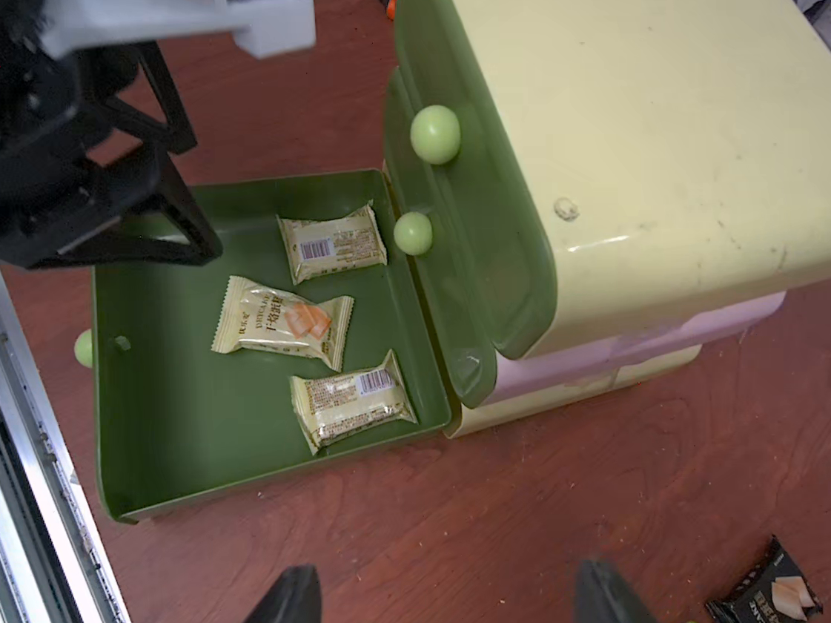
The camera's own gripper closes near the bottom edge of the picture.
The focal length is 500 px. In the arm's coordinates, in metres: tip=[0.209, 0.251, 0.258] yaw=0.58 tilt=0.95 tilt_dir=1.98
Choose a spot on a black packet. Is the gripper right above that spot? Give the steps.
Black packet: pixel (765, 610)
Spot straight below the gripper: (363, 583)
Error right in the image ≈ 0.282 m
Error up in the image ≈ -0.013 m
Image right, in the arm's axes = (cos(yaw), sin(yaw)) = (cos(0.58), sin(0.58)) = (0.836, 0.548)
Image up, in the arm's axes = (-sin(yaw), cos(yaw)) = (-0.548, 0.836)
Move = error right × image right + error up × image up = 0.282 × (0.836, 0.548) + (-0.013) × (-0.548, 0.836) = (0.243, 0.144) m
New position = tip + move = (0.209, 0.251) + (0.243, 0.144) = (0.452, 0.395) m
Distance to move = √(0.243² + 0.144²) = 0.282 m
Lined up (within 0.02 m)? 0.282 ≥ 0.02, so no
